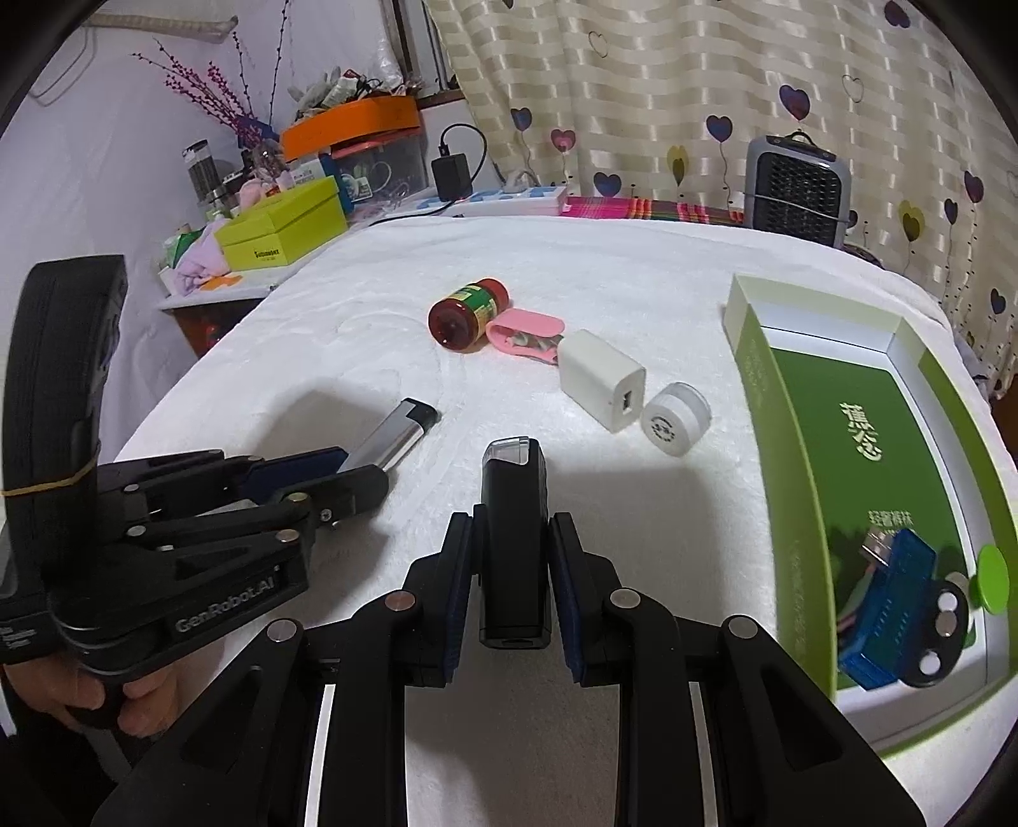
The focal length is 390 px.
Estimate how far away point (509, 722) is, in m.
0.10
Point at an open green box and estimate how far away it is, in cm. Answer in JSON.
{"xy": [796, 484], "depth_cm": 10.8}
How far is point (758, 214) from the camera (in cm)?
29.5
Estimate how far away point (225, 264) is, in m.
0.60
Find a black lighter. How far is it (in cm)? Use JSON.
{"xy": [514, 541], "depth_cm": 10.8}
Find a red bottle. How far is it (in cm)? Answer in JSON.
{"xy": [468, 313], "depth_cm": 20.7}
